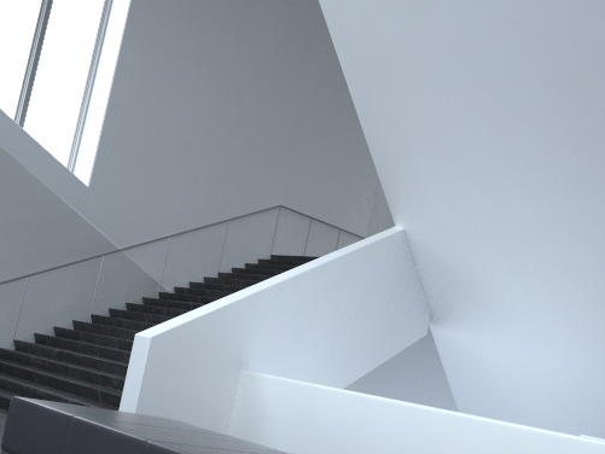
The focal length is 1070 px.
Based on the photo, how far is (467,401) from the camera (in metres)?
19.4

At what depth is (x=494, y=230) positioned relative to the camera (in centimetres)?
1435

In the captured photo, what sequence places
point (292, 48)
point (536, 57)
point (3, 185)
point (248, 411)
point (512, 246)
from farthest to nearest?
point (292, 48)
point (3, 185)
point (512, 246)
point (248, 411)
point (536, 57)

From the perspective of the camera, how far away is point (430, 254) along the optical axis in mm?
16609

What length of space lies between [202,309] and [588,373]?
5.68 metres

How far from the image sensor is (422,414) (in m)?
10.5

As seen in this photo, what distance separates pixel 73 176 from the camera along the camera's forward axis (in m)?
19.1

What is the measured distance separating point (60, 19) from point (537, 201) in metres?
10.2

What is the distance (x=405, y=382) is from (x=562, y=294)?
402 inches

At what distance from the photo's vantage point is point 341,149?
25027 millimetres

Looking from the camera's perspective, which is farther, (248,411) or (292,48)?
(292,48)

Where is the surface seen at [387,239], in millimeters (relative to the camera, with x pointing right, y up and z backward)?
(1298, -194, -16353)

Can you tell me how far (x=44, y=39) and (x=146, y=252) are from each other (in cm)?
431

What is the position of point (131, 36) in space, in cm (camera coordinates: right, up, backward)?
(-311, 347, -1993)

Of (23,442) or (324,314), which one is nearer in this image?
(23,442)

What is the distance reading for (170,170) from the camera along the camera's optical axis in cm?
2092

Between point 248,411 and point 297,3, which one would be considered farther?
point 297,3

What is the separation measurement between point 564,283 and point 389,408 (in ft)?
12.9

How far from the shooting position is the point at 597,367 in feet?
47.3

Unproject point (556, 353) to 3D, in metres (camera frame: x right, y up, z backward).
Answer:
(3.65, -1.82, -15.17)

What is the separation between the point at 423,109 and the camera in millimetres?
13883

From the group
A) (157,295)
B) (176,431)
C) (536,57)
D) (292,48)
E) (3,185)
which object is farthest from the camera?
(292,48)

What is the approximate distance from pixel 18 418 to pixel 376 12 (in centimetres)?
701
